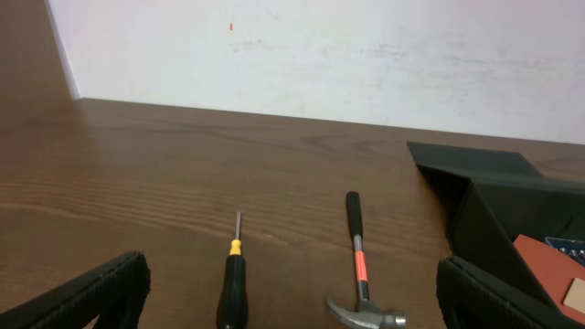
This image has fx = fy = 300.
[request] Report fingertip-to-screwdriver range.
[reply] roughly 17.5 cm
